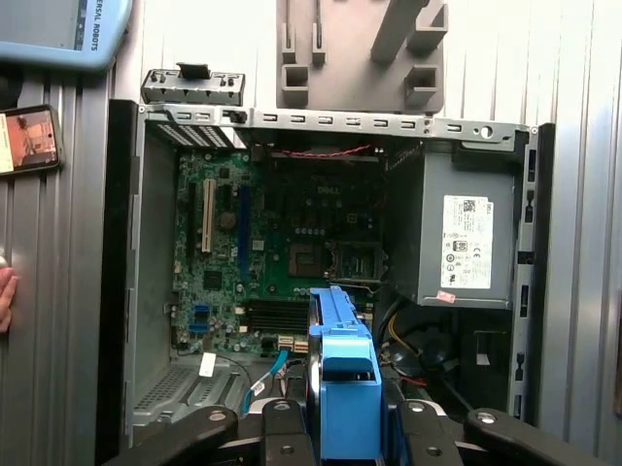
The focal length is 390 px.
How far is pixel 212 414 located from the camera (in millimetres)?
106

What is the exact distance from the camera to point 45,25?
1.455 feet

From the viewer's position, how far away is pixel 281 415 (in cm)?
10.8

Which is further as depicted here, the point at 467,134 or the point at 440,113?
the point at 440,113

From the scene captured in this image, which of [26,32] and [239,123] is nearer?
[239,123]

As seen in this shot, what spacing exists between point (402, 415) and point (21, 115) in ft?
1.815

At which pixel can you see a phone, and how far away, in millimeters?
(29,139), 461 millimeters

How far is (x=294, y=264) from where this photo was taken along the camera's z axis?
458 mm

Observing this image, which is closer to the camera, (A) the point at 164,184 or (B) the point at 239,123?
(B) the point at 239,123

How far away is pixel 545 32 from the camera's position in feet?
1.575

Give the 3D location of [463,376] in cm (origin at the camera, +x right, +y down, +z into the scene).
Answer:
(17.9, 16.3, 44.9)

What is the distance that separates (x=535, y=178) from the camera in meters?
0.313

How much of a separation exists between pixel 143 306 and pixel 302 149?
22.5cm

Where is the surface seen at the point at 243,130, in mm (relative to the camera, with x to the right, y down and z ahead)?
(-57, -90, 322)

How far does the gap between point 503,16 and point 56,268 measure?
0.645 metres

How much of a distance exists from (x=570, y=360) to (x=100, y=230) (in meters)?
0.617

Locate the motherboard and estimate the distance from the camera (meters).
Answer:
(263, 252), 0.460 meters

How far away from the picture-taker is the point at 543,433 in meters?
0.098

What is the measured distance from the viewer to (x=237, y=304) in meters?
0.459
